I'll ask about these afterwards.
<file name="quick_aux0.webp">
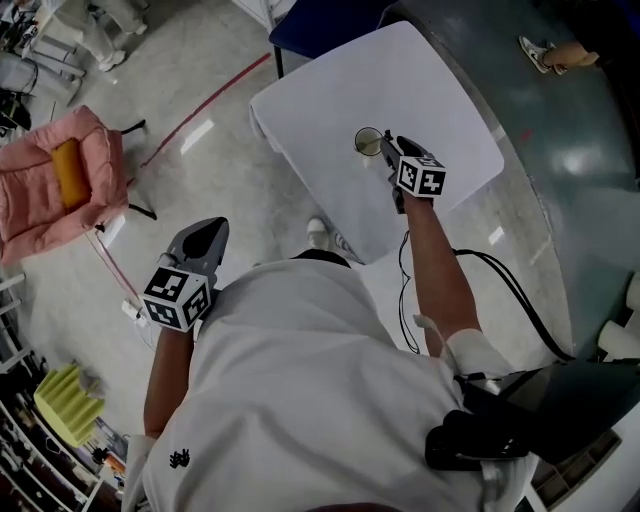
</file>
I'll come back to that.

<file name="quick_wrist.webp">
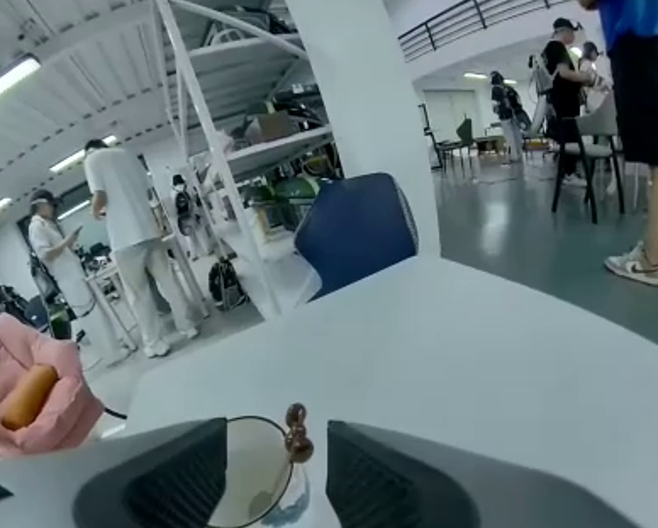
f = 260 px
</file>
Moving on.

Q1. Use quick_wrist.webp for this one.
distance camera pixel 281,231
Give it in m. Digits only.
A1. 1.39

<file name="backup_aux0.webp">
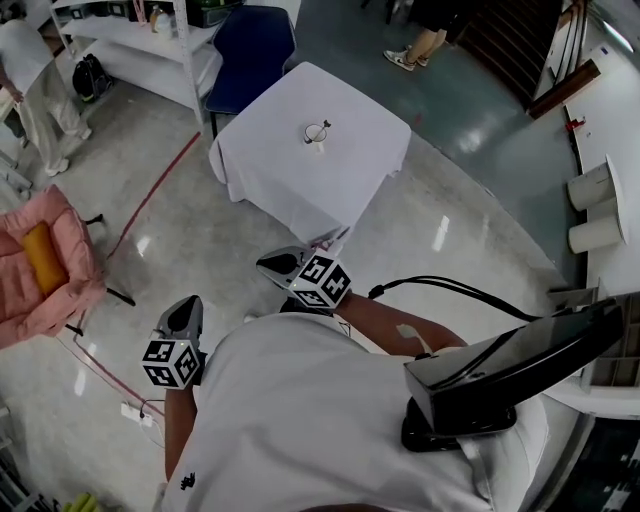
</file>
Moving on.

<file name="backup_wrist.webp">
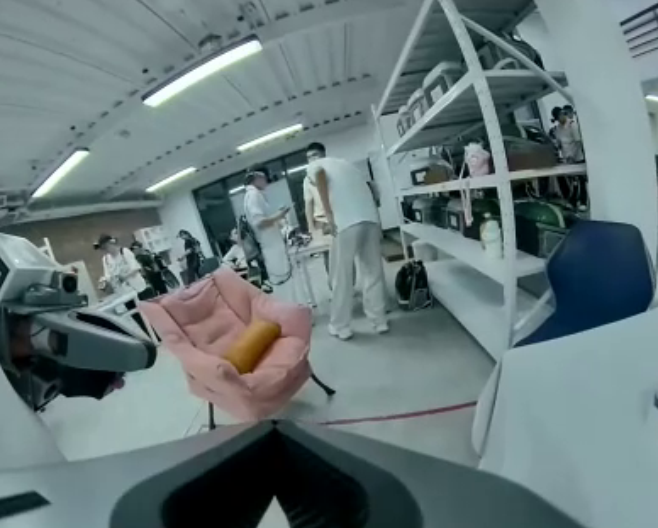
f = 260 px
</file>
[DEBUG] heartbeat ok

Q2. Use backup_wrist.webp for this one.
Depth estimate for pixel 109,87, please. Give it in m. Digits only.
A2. 1.82

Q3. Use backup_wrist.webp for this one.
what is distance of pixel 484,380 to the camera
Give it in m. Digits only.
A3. 1.28

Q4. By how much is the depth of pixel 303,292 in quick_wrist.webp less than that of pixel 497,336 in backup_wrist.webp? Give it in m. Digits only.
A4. 0.29

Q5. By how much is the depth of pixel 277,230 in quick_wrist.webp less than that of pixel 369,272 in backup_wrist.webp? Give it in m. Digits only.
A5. 0.65

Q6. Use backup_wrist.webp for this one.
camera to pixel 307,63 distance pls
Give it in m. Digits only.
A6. 3.06

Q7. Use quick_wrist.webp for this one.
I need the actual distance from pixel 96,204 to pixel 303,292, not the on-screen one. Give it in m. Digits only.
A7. 1.53

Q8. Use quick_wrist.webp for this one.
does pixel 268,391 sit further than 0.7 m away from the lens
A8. No

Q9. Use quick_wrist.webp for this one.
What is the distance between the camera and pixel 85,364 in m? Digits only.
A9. 1.78

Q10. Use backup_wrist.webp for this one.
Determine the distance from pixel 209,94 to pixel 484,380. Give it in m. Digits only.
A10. 4.15

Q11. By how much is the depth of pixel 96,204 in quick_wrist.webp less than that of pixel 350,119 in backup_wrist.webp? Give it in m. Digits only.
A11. 3.95

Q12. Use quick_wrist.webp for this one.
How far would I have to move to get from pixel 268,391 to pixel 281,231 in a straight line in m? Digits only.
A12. 1.16

